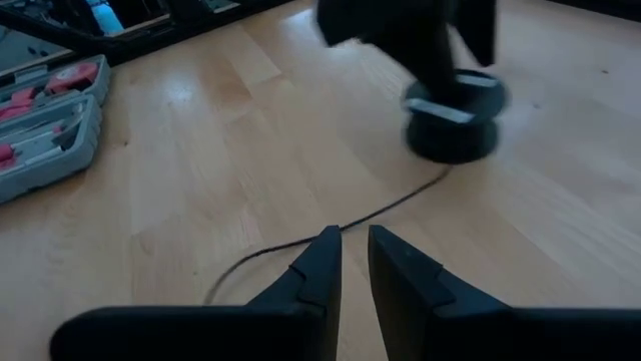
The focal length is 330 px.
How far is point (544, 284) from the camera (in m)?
0.161
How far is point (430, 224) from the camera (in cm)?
19.7
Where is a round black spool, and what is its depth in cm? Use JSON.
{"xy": [453, 140], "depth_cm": 21.5}
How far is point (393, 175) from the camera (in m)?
0.229
